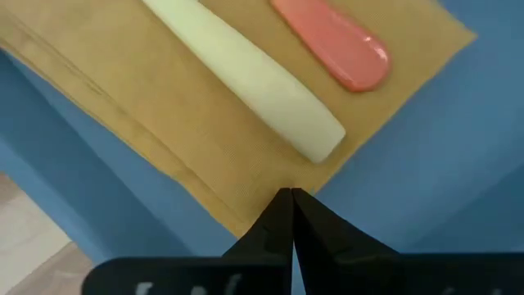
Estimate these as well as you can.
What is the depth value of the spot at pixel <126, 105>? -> Approx. 105 millimeters.
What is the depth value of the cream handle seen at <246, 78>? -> Approx. 98 millimeters.
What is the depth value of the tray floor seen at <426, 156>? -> Approx. 111 millimeters.
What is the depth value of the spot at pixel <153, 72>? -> Approx. 104 millimeters.
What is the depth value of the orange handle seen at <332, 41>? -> Approx. 101 millimeters.
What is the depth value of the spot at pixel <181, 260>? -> Approx. 36 millimeters.
